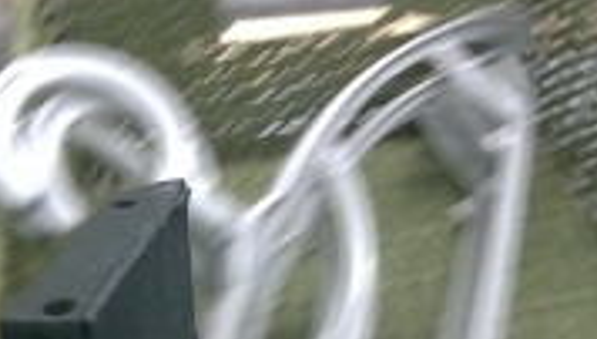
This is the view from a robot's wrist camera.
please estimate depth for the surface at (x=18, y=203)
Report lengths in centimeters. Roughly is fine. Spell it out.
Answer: twenty-one centimetres
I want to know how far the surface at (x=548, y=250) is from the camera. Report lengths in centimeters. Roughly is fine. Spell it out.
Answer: thirty-five centimetres
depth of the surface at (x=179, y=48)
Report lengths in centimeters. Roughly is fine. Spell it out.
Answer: thirty-five centimetres
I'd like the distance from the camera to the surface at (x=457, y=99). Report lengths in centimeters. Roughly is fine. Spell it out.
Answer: thirty-five centimetres
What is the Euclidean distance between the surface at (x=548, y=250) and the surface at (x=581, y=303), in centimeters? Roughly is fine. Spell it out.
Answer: three centimetres
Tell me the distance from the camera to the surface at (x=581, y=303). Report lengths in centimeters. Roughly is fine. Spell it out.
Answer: thirty-two centimetres
